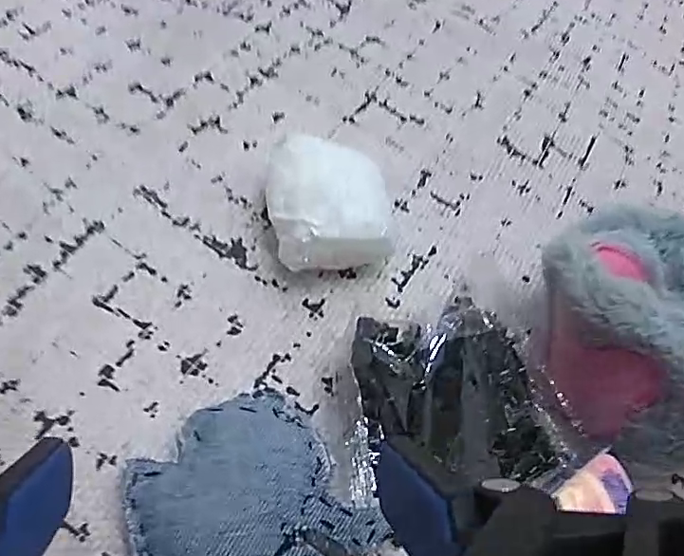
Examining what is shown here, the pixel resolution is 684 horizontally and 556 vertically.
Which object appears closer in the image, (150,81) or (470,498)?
(470,498)

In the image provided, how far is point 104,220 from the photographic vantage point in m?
0.236

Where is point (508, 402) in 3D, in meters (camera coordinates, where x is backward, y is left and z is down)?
(-0.205, -0.050, 0.037)

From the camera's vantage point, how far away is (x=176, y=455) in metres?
0.195

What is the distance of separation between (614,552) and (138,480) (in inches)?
5.22

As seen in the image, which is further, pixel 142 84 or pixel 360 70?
pixel 360 70

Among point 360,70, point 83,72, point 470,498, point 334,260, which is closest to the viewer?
point 470,498

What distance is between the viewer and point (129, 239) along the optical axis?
0.771 feet

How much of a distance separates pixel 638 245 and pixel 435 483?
13.7cm

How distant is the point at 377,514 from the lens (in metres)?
0.185

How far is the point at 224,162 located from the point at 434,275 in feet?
0.291

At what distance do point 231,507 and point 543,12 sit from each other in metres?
0.357

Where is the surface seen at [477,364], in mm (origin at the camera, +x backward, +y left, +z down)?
(-206, -41, 25)

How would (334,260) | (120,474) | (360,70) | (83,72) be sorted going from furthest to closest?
(360,70)
(83,72)
(334,260)
(120,474)

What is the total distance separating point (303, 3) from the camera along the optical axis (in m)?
0.332

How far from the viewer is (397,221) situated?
268 mm

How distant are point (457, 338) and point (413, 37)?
192 millimetres

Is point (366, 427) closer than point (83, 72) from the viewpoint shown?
Yes

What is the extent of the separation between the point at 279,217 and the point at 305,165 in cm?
2.1

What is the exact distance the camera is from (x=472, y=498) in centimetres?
10.6

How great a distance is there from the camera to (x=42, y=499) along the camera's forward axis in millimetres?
110

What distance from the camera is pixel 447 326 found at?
21.1cm

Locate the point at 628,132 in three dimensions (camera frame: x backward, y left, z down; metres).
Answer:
(-0.356, -0.158, -0.078)
